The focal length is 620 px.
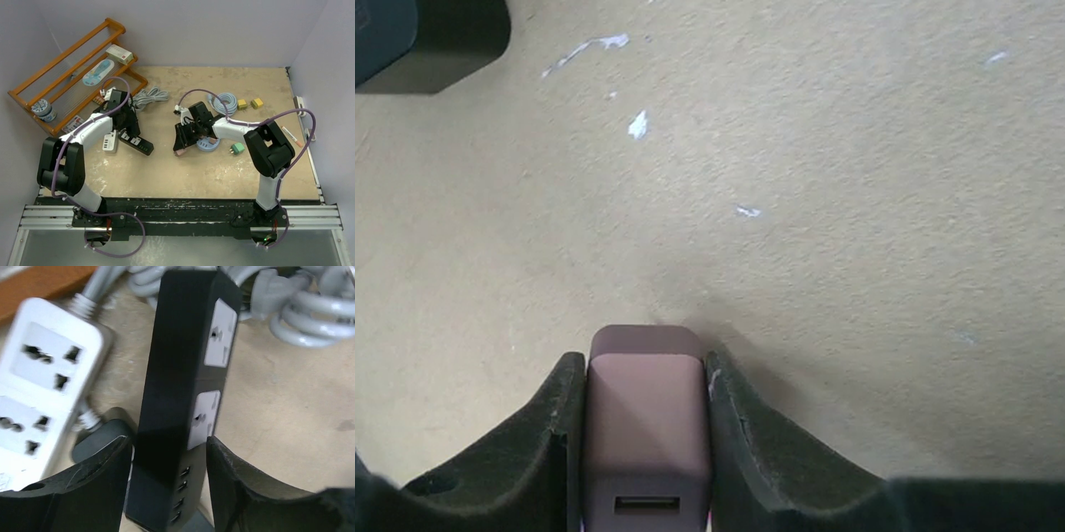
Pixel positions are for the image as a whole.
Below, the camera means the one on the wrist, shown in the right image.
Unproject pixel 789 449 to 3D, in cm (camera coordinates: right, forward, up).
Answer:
(1.1, 8.6, -2.6)

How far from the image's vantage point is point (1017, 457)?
5.35 inches

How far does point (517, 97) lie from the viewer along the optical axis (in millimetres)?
179

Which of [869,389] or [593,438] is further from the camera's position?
[869,389]

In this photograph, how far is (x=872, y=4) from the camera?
129mm

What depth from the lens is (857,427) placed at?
152mm

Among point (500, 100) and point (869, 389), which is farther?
point (500, 100)

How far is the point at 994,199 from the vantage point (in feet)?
0.416

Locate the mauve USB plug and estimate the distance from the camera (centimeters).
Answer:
(646, 439), 12.0 centimeters

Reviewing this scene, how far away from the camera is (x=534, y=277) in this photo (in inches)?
7.59

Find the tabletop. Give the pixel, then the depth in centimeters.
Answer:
(971, 160), 12.7 centimeters

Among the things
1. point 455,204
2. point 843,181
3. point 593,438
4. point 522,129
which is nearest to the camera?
point 593,438

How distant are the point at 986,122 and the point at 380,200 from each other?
0.660 feet

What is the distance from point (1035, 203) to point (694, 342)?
0.246 feet

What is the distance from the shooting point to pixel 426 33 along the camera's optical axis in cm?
15.1

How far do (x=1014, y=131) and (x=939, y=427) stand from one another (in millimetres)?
65

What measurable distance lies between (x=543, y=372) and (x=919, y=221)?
0.128 metres

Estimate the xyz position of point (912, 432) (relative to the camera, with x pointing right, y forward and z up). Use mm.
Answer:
(46, 146, -39)

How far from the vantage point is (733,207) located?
15.4 centimetres
